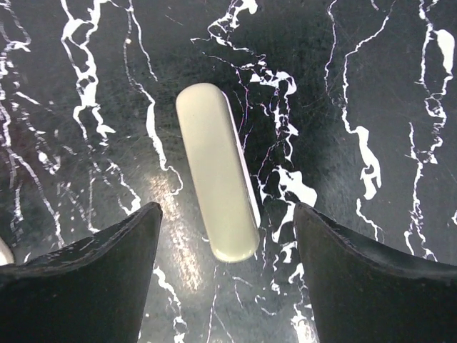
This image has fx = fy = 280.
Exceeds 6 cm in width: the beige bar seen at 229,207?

no

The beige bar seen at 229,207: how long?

10.3 cm

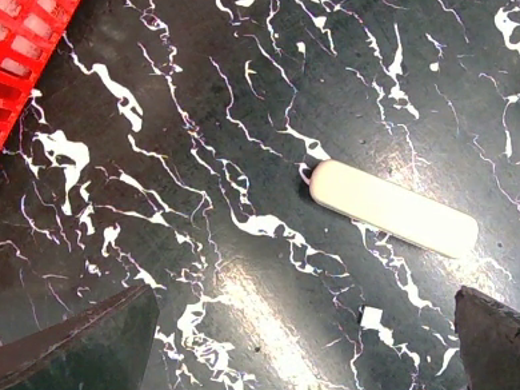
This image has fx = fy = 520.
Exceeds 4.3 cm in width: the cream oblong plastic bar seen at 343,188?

no

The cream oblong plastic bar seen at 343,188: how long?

10.3 cm

